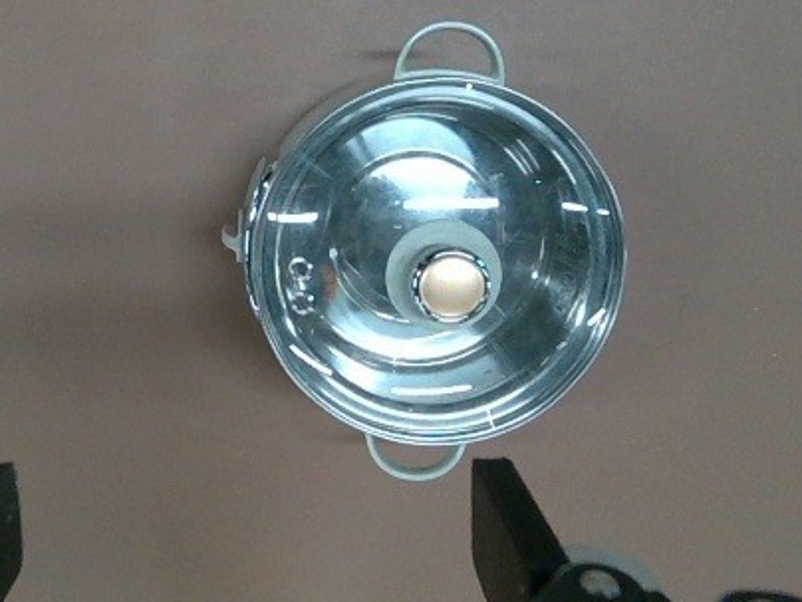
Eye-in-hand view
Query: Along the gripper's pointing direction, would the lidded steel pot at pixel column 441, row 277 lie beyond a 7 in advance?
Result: Yes
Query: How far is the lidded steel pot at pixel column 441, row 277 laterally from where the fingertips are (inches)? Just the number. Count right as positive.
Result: 3.8
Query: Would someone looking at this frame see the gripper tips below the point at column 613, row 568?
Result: No
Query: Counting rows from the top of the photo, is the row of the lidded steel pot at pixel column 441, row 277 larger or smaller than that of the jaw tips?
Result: Smaller
